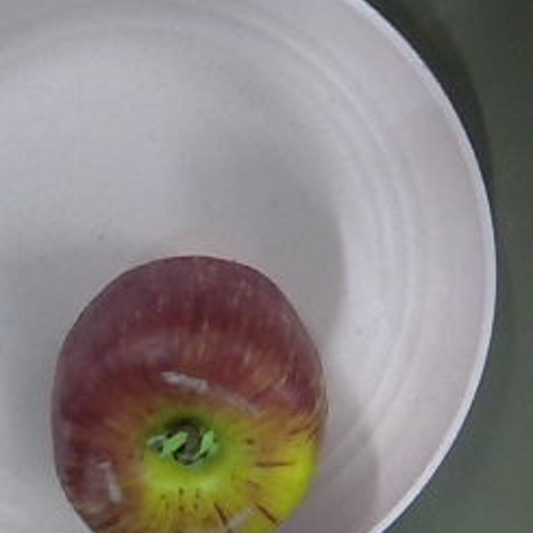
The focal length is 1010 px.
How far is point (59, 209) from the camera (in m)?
0.290
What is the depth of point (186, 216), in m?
0.292
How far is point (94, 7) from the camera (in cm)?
27.4
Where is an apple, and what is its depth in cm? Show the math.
Position in the image: (188, 397)
Opposite edges: (53, 410), (325, 410)
Size in pixels = 325 − 53 = 272 px
True size ≈ 6.5 cm
Depth = focal length × true size / size in pixels = 1010 × 6.5 / 272 = 24.1 cm
